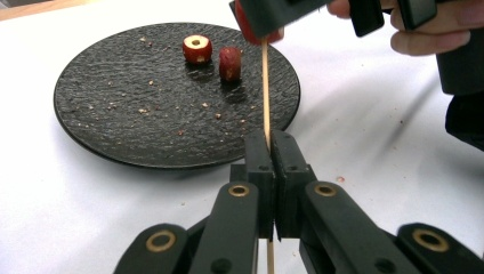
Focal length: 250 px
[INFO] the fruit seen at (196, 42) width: 1.1 in
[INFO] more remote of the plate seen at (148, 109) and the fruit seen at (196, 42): The fruit
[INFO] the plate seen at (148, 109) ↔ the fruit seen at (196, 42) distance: 3.7 in
